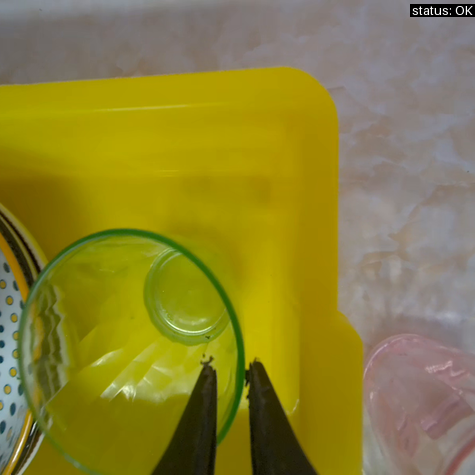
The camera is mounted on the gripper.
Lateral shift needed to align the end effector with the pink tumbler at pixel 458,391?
right 6 inches
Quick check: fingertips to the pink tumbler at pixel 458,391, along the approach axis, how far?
2 inches
